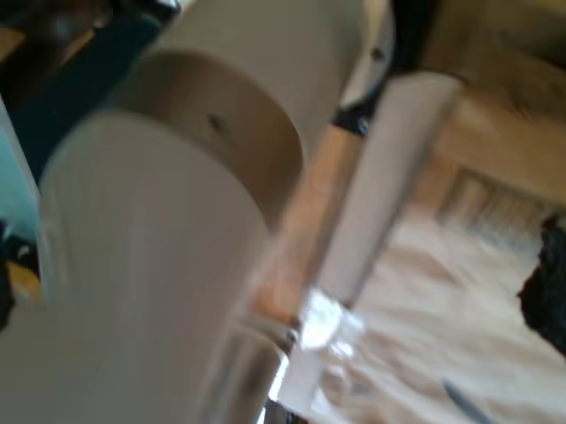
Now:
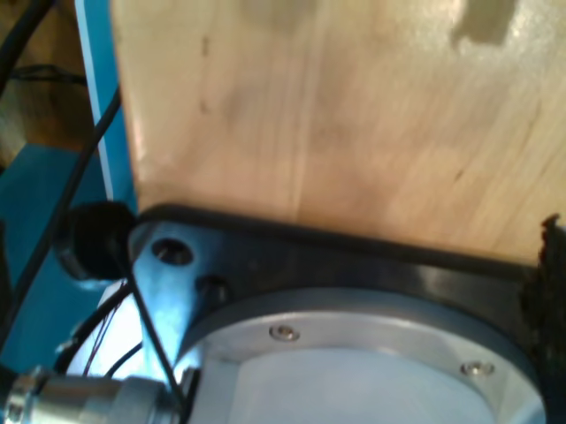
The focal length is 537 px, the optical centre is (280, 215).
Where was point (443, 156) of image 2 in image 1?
out of view
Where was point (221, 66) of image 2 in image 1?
out of view
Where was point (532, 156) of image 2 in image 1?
out of view
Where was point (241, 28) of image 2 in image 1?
out of view
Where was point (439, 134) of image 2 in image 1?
out of view
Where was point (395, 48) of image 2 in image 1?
out of view
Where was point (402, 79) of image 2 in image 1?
out of view
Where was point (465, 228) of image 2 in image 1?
out of view
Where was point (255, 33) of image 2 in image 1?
out of view
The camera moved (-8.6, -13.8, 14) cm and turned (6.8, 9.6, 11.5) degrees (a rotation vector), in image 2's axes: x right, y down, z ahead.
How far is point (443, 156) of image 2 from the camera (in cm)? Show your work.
Same point in image 1: out of view, so can't triangulate
Estimated depth: about 11.2 cm
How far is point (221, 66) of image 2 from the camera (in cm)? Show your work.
Same point in image 1: out of view, so can't triangulate
Estimated depth: about 10.5 cm
